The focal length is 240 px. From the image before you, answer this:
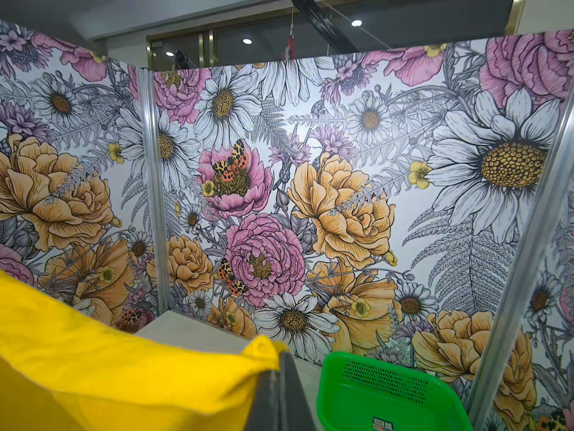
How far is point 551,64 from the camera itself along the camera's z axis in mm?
531

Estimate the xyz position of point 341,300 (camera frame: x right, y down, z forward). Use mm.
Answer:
(181, 269, 799)

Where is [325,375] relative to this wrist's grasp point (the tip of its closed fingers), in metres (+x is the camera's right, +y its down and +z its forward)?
(0.119, 0.394, 0.612)

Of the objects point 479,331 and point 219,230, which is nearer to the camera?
point 479,331

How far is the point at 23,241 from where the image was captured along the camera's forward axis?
0.636m

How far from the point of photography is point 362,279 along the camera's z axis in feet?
2.499

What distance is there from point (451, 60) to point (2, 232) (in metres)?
1.183

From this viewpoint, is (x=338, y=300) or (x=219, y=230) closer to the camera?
(x=338, y=300)

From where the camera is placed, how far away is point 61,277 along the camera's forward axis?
2.390 feet

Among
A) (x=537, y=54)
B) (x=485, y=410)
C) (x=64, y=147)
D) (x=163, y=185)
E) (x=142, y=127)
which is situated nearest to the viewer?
(x=537, y=54)

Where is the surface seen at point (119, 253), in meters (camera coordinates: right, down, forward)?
(-0.643, 0.137, 0.894)

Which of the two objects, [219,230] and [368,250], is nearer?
[368,250]

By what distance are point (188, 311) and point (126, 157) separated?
66.7 centimetres

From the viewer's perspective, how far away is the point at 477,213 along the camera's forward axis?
62.1cm

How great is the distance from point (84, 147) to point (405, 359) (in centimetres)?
119.4

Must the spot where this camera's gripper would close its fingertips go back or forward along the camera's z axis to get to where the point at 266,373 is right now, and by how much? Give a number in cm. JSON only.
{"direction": "back", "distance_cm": 1.7}

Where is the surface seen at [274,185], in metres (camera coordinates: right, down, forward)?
(-0.044, -0.093, 0.824)

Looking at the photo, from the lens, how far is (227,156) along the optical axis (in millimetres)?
871

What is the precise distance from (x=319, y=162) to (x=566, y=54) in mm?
535

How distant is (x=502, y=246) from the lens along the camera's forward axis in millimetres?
611

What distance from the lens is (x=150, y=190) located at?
990mm

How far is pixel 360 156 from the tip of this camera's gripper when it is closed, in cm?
68.2

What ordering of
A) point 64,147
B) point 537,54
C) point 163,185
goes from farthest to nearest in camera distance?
point 163,185, point 64,147, point 537,54

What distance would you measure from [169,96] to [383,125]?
767 millimetres

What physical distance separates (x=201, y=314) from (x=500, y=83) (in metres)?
1.216

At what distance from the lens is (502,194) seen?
0.595m

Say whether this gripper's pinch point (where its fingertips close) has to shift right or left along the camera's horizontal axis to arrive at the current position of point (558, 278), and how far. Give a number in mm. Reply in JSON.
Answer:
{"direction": "right", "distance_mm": 553}
